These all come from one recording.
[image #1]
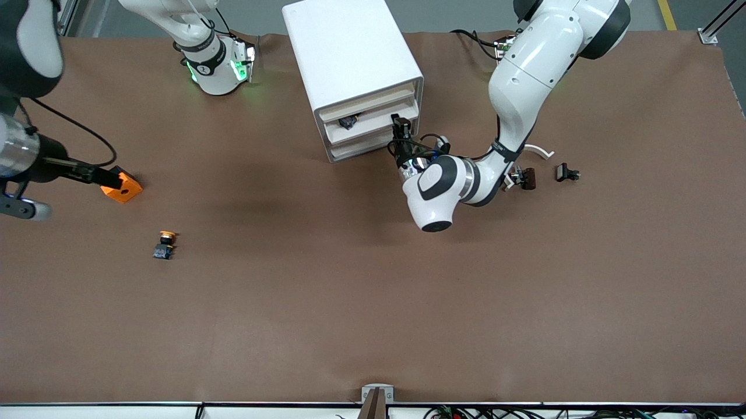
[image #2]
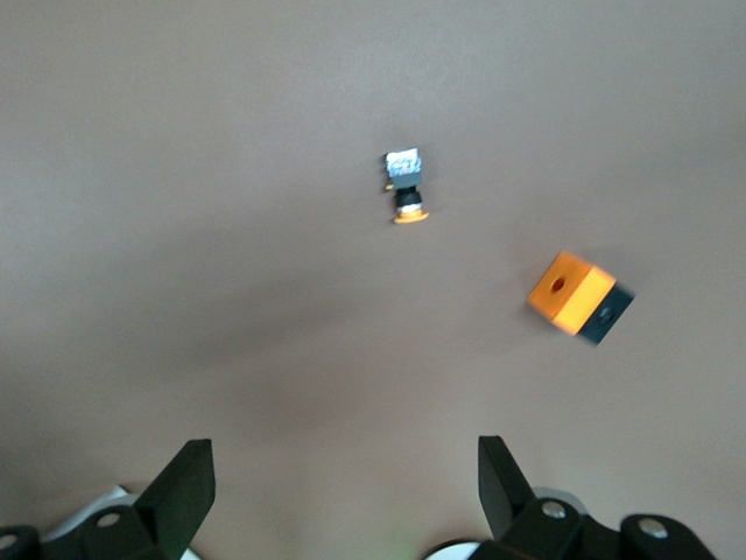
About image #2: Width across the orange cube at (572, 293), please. Roughly 9.5 centimetres.
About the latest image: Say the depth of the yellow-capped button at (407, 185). Roughly 48.1 centimetres.
